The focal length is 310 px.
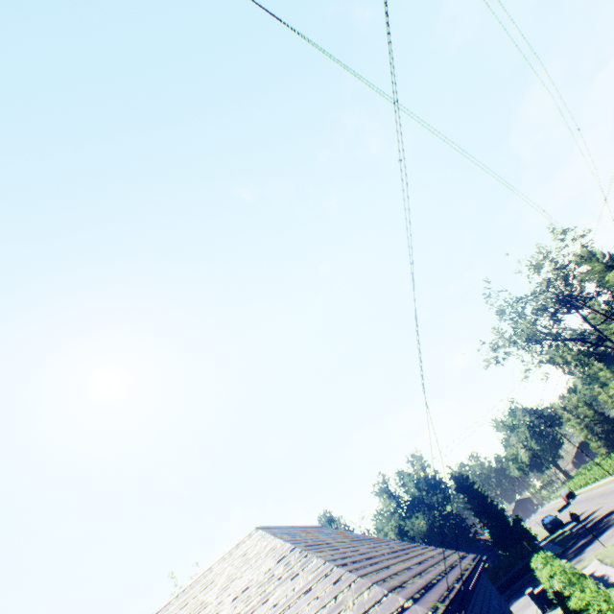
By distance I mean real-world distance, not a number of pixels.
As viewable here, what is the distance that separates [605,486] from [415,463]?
28.4 m

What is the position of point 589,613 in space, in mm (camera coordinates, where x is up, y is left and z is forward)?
(-7434, -6852, 7445)

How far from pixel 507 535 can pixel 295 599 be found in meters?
37.3

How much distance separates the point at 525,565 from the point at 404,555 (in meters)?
30.8

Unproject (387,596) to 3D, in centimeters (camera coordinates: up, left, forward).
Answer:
(-463, -128, 491)

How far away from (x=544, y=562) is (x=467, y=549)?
29927mm

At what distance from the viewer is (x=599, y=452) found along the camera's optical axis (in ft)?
230

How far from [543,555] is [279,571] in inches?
626

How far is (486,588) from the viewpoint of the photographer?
9.77m

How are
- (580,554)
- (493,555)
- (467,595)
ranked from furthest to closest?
(493,555) > (580,554) > (467,595)

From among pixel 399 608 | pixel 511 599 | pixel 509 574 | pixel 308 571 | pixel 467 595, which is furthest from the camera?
pixel 509 574

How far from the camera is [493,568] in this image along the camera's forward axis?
1184 inches

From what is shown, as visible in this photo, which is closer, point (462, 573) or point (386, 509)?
point (462, 573)

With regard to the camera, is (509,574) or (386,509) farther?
(386,509)

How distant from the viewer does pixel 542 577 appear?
39.4 ft

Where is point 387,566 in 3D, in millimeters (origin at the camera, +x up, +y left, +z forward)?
(-5957, -1839, 7047)

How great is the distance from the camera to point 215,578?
392 inches

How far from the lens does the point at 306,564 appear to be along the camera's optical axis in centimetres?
710

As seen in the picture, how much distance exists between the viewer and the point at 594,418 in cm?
7150

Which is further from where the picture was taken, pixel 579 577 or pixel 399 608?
pixel 579 577

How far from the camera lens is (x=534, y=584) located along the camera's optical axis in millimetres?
23172

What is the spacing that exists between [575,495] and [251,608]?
257 ft

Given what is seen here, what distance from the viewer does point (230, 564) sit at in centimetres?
997
